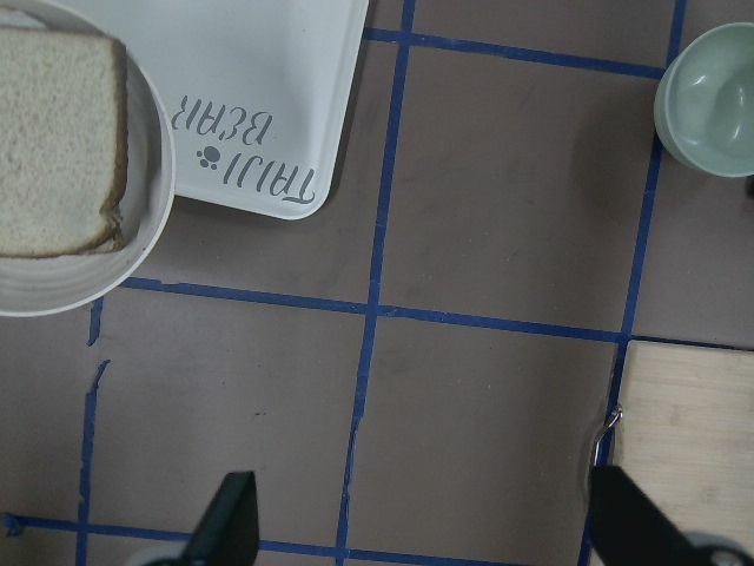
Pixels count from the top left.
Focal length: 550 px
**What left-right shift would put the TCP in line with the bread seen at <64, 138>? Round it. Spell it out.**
twenty centimetres to the left

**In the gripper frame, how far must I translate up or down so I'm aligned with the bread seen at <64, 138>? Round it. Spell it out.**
twelve centimetres up

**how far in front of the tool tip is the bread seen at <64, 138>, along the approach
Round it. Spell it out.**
eighteen centimetres

